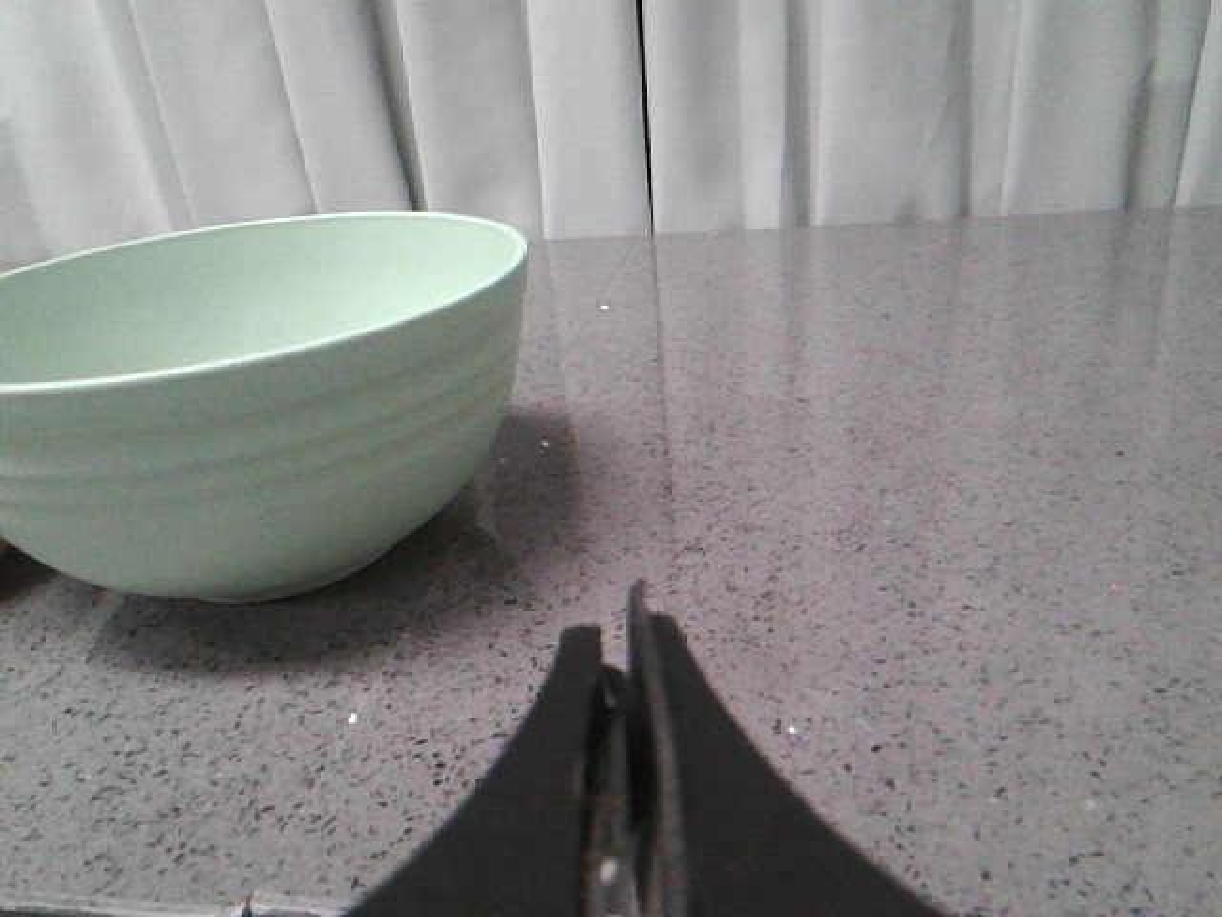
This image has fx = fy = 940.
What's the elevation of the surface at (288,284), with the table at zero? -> Relative to the table, the height of the surface at (288,284) is 2.9in.
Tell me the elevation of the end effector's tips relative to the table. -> The tool tip's height over the table is 3.5in.
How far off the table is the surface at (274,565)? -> The surface at (274,565) is 1.2in above the table.
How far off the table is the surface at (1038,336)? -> Relative to the table, the height of the surface at (1038,336) is 0.0in.
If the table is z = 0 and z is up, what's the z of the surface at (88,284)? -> Relative to the table, the height of the surface at (88,284) is 3.4in.
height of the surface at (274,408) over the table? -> Measured up from the table, the surface at (274,408) is at 3.3in.
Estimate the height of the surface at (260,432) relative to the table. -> Relative to the table, the height of the surface at (260,432) is 3.1in.
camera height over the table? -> The lens's height over the table is 6.5in.
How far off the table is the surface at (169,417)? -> Measured up from the table, the surface at (169,417) is at 3.4in.
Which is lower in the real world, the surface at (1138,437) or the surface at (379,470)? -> The one that's lower is the surface at (1138,437).
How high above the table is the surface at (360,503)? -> The surface at (360,503) is 1.8in above the table.
